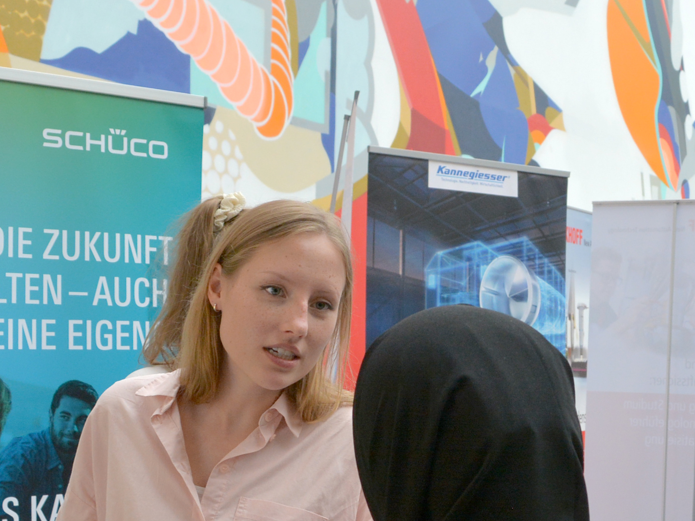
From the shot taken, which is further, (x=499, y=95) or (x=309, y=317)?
(x=499, y=95)

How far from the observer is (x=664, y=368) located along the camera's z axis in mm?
3254

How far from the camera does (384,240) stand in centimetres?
340

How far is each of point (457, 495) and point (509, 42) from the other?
14.8 feet

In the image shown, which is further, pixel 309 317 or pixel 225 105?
pixel 225 105

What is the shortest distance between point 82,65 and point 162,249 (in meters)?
0.80

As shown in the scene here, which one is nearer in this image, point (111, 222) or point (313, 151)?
point (111, 222)

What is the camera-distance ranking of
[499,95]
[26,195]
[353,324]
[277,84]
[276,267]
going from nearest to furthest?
[276,267], [26,195], [353,324], [277,84], [499,95]

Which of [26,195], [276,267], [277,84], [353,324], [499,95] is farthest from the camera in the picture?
[499,95]

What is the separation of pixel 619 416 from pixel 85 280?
1.48m

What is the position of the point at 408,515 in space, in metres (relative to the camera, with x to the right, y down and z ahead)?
(0.05, 0.21, 1.02)

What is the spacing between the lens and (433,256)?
346cm

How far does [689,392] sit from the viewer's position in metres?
3.21

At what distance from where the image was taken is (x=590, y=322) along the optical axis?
11.4 feet

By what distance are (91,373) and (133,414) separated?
3.06ft

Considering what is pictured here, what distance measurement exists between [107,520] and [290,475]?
0.90 ft

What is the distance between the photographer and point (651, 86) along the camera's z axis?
6.58 meters

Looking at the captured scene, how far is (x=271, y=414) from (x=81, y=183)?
109 centimetres

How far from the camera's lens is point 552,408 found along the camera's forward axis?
103 cm

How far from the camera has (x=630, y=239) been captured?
3.30 meters

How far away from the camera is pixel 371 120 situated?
4.47 m

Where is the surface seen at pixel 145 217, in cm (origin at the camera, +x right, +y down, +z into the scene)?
(-44, -9, 285)

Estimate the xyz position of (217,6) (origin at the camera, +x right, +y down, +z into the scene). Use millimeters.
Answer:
(-376, -757, 3861)
